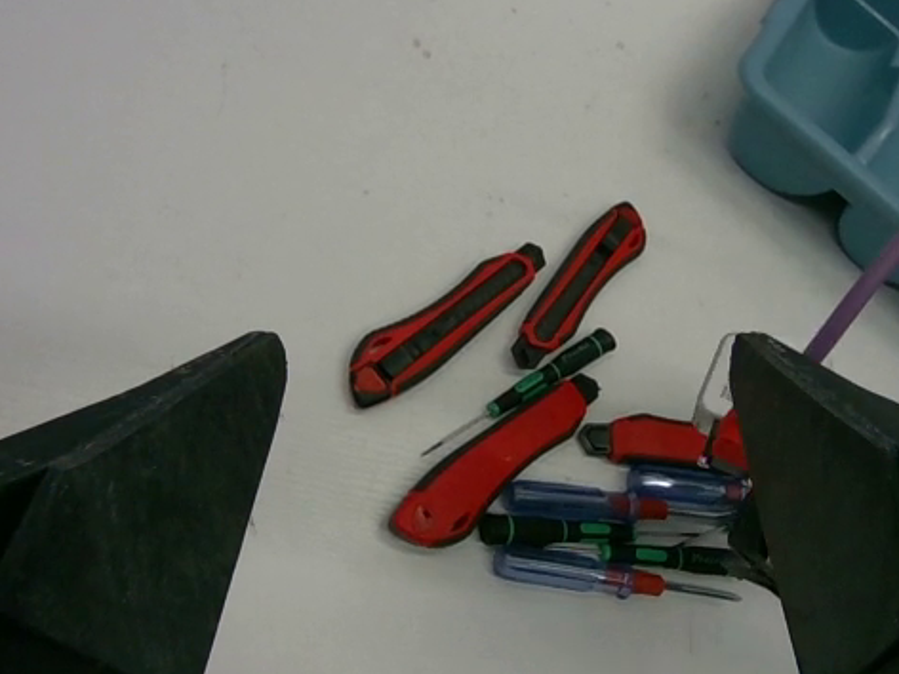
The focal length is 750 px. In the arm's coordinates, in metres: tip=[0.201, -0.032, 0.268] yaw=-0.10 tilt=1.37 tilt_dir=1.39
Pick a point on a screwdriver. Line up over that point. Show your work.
Screwdriver: pixel (560, 570)
Spot straight below the gripper: (323, 528)
Gap right in the image ≈ 0.129 m
Gap up in the image ≈ -0.017 m
Image right, in the arm's axes = (cos(yaw), sin(yaw)) = (cos(-0.10), sin(-0.10)) = (0.995, -0.100)
Image up, in the arm's axes = (-sin(yaw), cos(yaw)) = (0.100, 0.995)
Move = gap right × image right + gap up × image up = 0.129 × (0.995, -0.100) + (-0.017) × (0.100, 0.995) = (0.127, -0.030) m
New position = tip + move = (0.201, -0.032) + (0.127, -0.030) = (0.328, -0.062) m
Length of the move = √(0.127² + (-0.030)²) = 0.130 m
Already lined up (within 0.02 m)? 0.130 ≥ 0.02, so no
